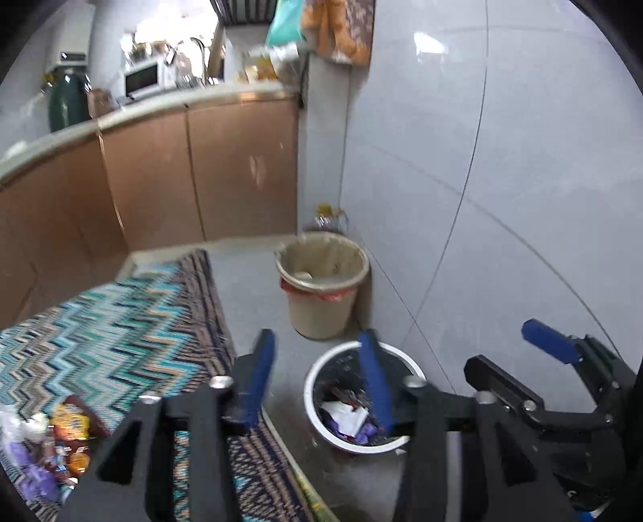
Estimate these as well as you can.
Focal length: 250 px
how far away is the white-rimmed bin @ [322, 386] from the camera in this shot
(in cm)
47.2 centimetres.

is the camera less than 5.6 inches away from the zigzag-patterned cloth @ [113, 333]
No.

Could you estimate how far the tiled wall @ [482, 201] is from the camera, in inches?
11.3 inches.

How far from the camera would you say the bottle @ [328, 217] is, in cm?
84.3 centimetres.

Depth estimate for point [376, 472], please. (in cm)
46.1 centimetres.

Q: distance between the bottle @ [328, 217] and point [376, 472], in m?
0.810 metres.

